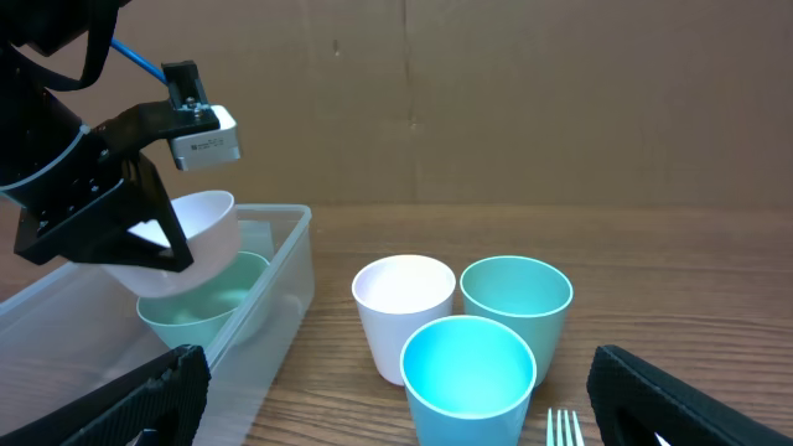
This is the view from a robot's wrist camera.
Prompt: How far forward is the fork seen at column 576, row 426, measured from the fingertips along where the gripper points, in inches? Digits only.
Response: 4.8

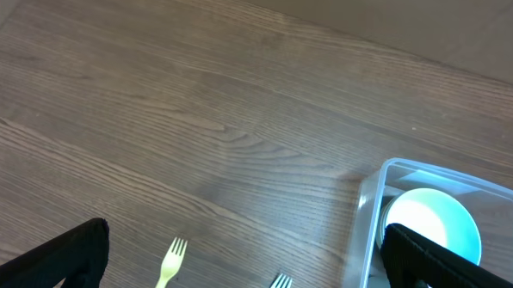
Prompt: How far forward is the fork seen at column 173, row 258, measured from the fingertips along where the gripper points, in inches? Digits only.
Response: 8.2

